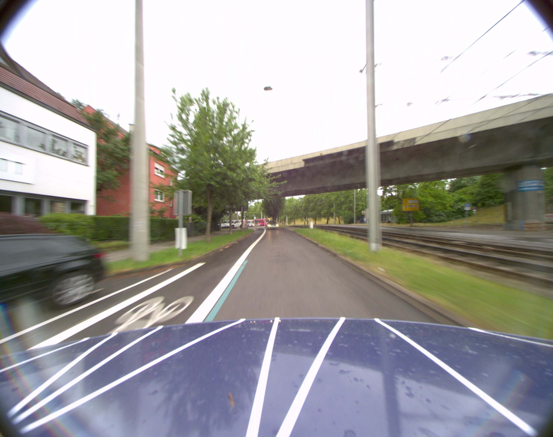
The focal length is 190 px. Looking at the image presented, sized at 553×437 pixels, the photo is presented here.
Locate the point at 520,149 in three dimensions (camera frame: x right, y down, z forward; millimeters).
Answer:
(21882, -6365, 17499)

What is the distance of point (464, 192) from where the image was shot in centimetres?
4736

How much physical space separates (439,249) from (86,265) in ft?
45.1

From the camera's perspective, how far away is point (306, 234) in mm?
16583

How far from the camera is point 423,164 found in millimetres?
21715

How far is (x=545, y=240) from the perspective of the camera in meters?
14.5

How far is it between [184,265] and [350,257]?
19.9ft

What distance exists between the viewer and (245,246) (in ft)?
41.0

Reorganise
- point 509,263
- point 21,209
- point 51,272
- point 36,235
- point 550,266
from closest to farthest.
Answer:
1. point 51,272
2. point 550,266
3. point 509,263
4. point 36,235
5. point 21,209

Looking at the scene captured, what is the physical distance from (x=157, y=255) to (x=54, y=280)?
218 inches

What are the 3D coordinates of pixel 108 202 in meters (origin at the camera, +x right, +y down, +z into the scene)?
(-13.89, -1.52, 15.95)

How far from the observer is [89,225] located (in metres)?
10.5

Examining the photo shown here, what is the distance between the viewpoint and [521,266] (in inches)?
249

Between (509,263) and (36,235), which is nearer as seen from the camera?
(509,263)

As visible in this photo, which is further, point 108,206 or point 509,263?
point 108,206

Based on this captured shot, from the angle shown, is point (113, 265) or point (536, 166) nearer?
point (113, 265)

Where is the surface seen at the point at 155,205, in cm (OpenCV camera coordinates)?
(-731, -93, 1163)

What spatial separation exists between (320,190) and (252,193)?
14888 mm

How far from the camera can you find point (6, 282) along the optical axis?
9.53 feet

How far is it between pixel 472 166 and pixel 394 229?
42.7 feet

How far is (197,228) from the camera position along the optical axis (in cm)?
1960

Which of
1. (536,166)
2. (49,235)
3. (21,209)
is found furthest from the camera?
(536,166)

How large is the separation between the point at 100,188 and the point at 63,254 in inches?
647
